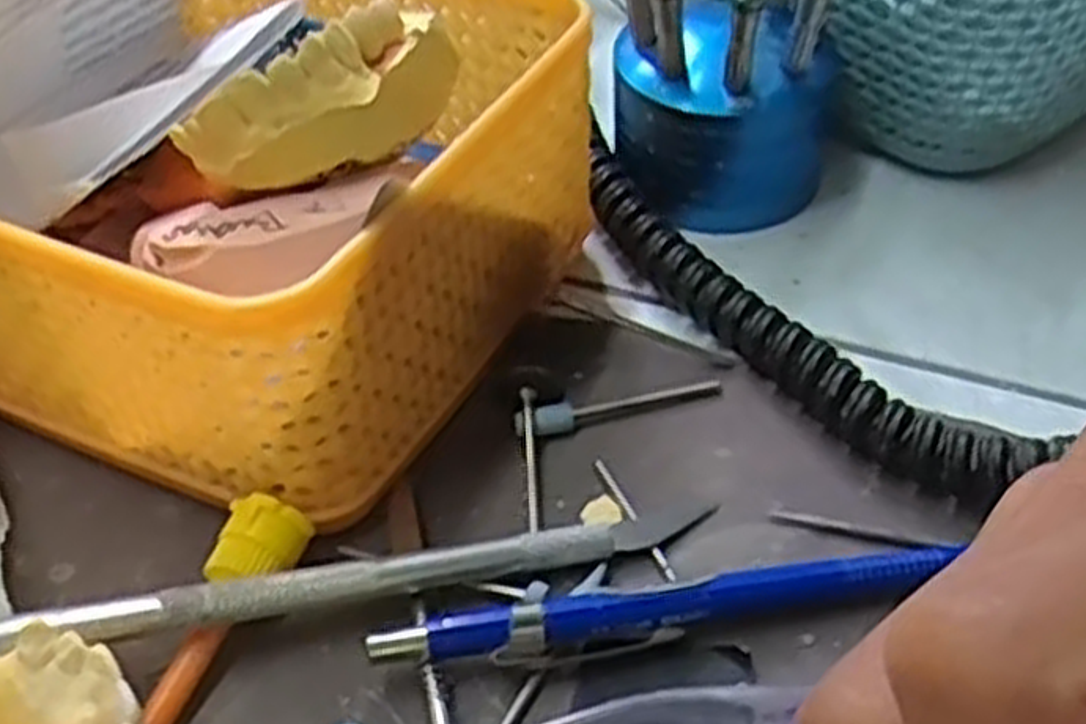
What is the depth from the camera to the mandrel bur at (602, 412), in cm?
27.5
